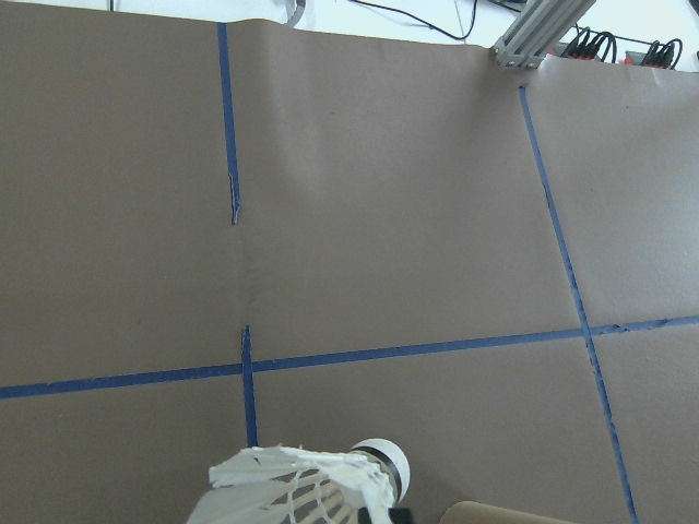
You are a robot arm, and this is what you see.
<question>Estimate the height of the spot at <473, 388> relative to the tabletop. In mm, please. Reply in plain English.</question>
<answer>Measured up from the tabletop, the spot at <473, 388> is at 0 mm.</answer>
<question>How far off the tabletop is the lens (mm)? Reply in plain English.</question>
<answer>The camera is 496 mm above the tabletop.</answer>
